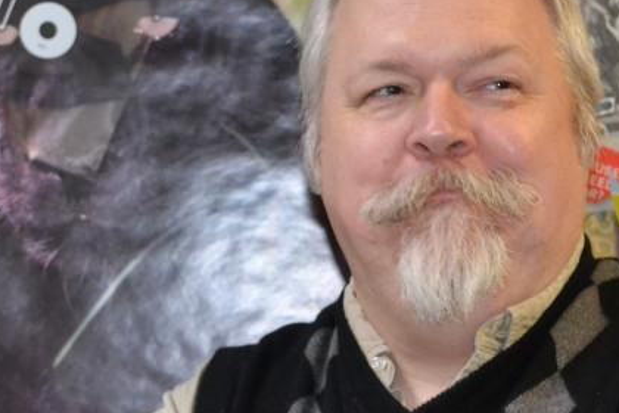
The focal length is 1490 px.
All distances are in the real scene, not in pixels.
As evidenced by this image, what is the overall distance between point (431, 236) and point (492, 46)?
21 centimetres

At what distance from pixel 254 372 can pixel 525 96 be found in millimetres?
423

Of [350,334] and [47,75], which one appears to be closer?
[350,334]

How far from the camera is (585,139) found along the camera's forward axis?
5.29 feet

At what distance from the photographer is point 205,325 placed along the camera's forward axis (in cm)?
205

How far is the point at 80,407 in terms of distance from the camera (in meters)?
2.03

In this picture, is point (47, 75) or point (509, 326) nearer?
point (509, 326)

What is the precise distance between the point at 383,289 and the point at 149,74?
0.64m

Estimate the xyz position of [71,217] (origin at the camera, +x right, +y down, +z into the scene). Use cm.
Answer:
(-32, 2, 205)

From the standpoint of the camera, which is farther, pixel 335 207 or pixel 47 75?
pixel 47 75

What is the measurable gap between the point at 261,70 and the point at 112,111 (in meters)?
0.21

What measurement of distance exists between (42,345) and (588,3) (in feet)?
2.90

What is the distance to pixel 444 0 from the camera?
1556 millimetres

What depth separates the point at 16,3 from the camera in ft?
6.80

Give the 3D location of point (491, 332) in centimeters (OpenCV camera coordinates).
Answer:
(19, 13, 151)

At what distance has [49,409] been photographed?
6.64ft

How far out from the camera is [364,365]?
1.58m

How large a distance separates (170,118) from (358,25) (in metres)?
0.52

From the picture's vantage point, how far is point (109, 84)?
2.06 m

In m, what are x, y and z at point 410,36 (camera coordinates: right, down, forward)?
(0.10, -0.18, 1.55)

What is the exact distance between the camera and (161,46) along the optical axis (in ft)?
6.76
